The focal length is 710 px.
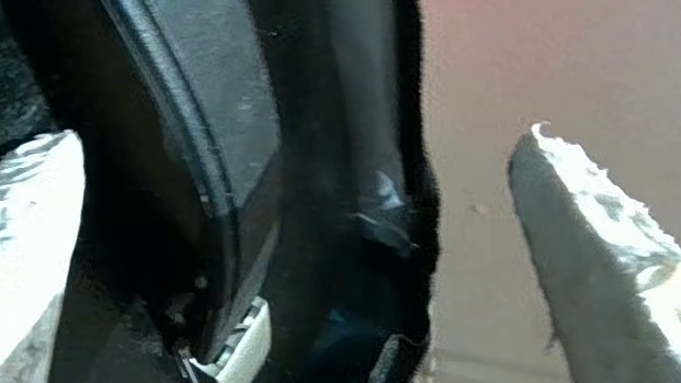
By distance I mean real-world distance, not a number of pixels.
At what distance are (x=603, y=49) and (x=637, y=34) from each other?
0.020m

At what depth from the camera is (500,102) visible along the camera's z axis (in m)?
0.486

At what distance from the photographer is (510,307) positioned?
602 mm

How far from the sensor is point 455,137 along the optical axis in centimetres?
52.2

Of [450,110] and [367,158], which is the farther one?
[450,110]

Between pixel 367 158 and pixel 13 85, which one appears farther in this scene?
pixel 367 158

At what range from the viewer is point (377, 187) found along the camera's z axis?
0.249 meters

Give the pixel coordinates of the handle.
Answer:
(180,76)

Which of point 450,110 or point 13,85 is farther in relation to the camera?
point 450,110

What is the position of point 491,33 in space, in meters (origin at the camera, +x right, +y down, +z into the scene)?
(0.092, -0.099, 0.459)

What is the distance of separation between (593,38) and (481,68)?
0.237 ft

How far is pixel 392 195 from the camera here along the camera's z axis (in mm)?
252

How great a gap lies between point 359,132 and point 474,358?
1.579 feet

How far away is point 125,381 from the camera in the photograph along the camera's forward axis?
158 millimetres

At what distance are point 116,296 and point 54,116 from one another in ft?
0.151

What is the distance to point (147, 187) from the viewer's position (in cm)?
13.8

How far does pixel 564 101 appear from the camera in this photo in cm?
46.4

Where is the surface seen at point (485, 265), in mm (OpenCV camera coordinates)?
(113, 59, 585)
